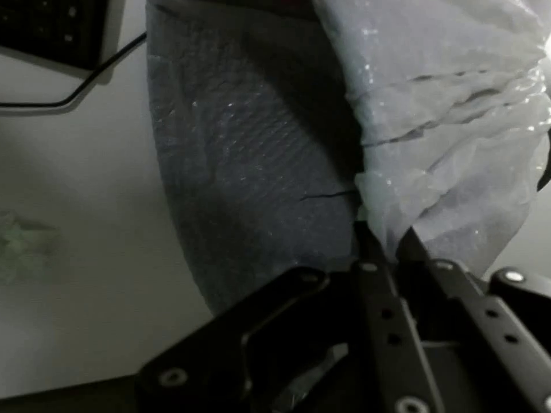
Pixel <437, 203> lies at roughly 16.7 centimeters from the camera.
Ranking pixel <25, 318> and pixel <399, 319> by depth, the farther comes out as pixel <25, 318>.
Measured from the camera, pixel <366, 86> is 14.8 centimeters away.
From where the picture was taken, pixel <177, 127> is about 37.9 centimeters away.
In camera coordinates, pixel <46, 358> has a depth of 47.9 centimeters.
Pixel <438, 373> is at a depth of 8.6 centimeters.
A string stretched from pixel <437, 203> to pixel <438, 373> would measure 9.4 centimeters.
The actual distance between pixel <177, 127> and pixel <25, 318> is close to 26.1 centimeters.
